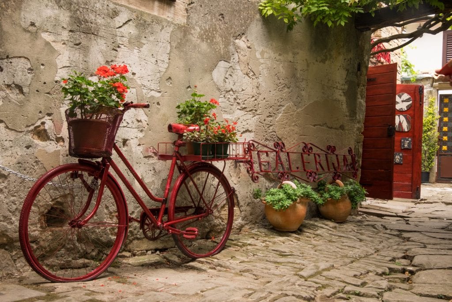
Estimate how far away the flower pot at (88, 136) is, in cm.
260.5
